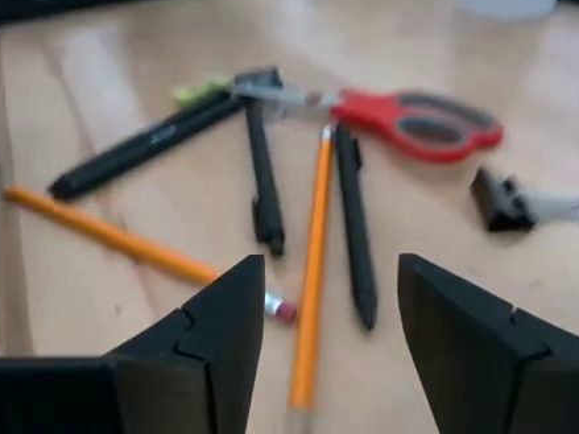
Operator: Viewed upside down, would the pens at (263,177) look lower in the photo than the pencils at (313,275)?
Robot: yes
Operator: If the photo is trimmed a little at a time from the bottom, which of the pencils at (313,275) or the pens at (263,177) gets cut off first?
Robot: the pencils
